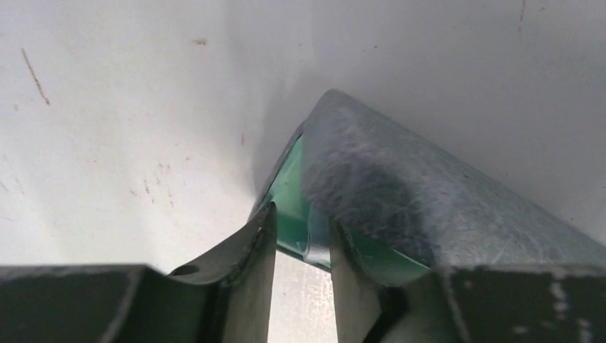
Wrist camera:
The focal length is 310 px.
Which is nearer to the camera, would you say: the spot at <256, 204> or the spot at <228, 93>? Answer: spot at <228, 93>
Answer this for the image: the spot at <248, 322> closer to the camera than the spot at <200, 96>? Answer yes or no. Answer: Yes
Can you tell me whether the spot at <346, 56> or the spot at <277, 320> is closer to the camera? Answer: spot at <346, 56>
Is the spot at <263, 183> more than 8 centimetres from where the picture was taken? Answer yes or no. Answer: Yes
How far off is the spot at <256, 204> from the spot at <228, 93>? [cm] Answer: 6.1
